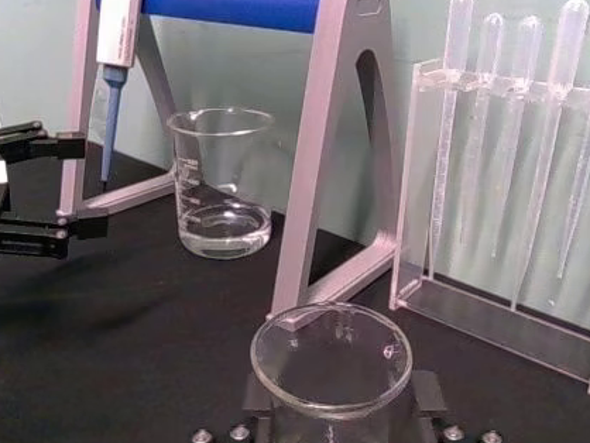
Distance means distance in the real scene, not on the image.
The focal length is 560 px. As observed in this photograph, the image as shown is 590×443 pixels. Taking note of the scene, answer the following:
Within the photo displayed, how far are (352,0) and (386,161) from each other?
5.50 inches

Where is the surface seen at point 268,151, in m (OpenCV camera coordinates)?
(-0.022, -0.061, 0.485)

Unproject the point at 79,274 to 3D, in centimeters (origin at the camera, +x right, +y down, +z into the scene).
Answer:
(-18.0, 4.4, 47.2)

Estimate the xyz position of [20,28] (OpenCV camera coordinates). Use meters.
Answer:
(-0.417, -0.293, 0.853)

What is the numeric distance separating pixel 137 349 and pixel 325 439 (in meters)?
0.270

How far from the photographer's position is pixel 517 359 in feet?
1.232

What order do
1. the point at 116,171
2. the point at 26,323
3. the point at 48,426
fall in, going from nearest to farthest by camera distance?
1. the point at 48,426
2. the point at 26,323
3. the point at 116,171

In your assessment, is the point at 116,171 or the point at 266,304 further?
the point at 116,171

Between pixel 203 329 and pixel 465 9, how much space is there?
10.95 inches

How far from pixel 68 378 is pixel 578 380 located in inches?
12.92

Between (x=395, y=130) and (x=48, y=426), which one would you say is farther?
(x=395, y=130)

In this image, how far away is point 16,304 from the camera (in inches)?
16.94

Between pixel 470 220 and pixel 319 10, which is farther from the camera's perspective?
pixel 470 220

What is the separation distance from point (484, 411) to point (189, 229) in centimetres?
28.7

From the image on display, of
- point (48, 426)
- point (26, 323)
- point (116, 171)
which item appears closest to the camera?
point (48, 426)

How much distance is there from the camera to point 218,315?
0.421 m

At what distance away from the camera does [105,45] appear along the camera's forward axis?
0.456 meters

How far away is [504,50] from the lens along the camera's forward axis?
13.33 inches

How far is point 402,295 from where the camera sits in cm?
43.1

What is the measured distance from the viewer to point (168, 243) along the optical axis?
52.5cm

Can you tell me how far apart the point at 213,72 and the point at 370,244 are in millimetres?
251

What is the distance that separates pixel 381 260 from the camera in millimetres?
473

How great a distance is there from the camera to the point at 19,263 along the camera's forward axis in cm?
48.8
